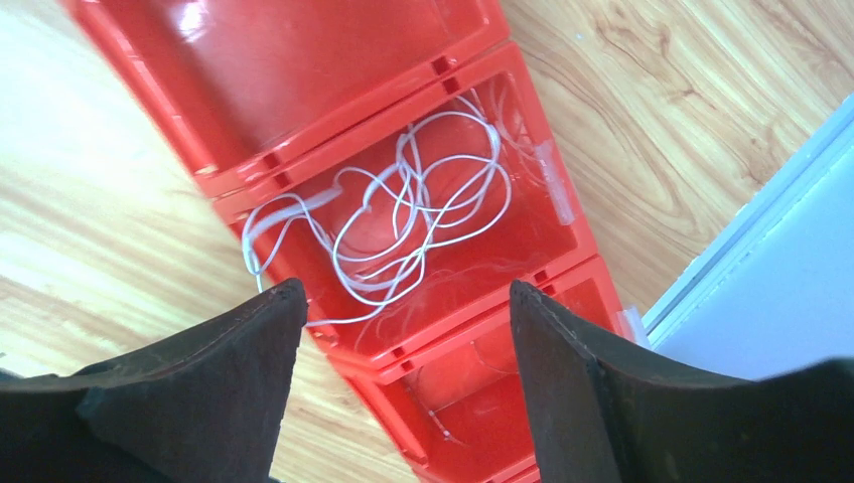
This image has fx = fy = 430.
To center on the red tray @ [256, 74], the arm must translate left.
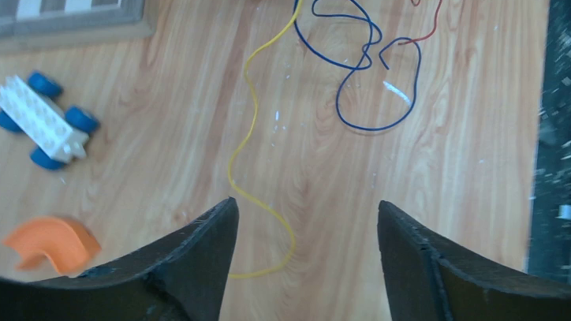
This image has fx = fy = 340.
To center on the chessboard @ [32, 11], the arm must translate left.
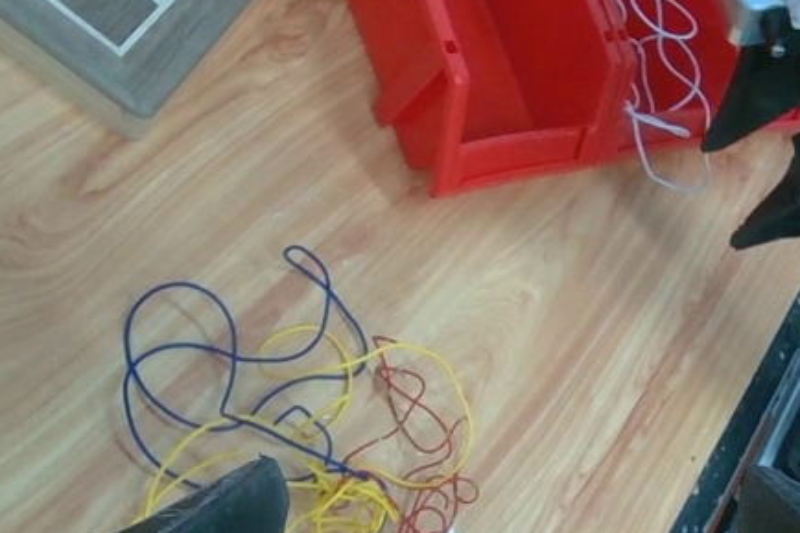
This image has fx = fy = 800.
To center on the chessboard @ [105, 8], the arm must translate left.
